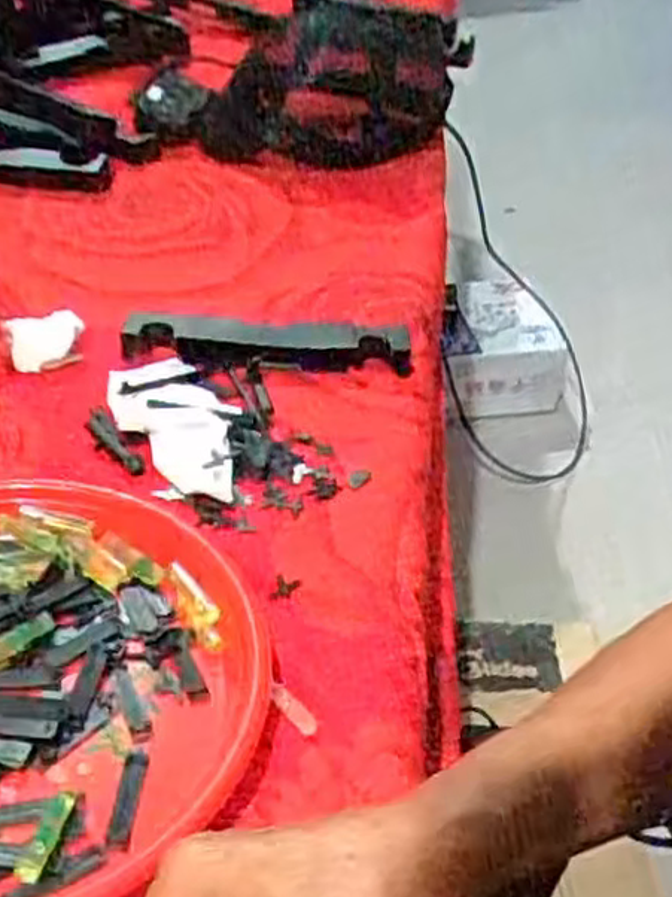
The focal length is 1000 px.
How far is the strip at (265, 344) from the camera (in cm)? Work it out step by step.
Opposite edges: (120, 337), (412, 352)
Actual size ≈ 19.6 cm
Apparent size = √((412 - 120)² + (352 - 337)²) = 292 px
Depth = focal length × actual size / apparent size = 1000 × 19.6 / 292 = 67.1 cm
